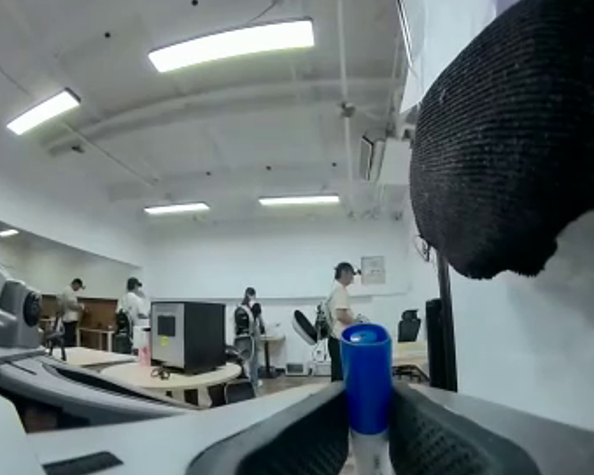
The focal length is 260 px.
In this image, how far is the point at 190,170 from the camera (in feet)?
14.075

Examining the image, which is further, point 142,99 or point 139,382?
point 142,99

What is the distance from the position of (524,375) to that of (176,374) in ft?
6.501

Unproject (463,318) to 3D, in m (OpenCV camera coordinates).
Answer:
(0.119, 0.059, 0.161)

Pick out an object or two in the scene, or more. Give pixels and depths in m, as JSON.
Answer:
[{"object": "eraser", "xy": [524, 130], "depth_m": 0.040}, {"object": "blue cap", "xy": [363, 377], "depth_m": 0.088}, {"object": "marker", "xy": [368, 460], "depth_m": 0.090}]

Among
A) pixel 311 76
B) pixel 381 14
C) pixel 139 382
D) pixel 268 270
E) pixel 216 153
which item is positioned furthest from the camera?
pixel 268 270

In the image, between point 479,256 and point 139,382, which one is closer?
point 479,256

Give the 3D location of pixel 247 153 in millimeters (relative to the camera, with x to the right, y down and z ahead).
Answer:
(-719, -1186, 3795)

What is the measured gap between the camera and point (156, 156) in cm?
396.3

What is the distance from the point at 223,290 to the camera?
484.1 centimetres

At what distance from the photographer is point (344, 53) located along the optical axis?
195.8cm

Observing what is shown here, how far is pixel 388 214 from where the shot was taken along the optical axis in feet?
15.374

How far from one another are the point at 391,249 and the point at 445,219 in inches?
187.06

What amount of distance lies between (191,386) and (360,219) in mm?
3952

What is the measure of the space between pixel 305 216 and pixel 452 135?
4.889 m

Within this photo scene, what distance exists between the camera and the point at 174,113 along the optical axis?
125.99 inches

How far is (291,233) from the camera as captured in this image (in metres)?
4.882

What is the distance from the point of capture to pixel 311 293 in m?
4.520
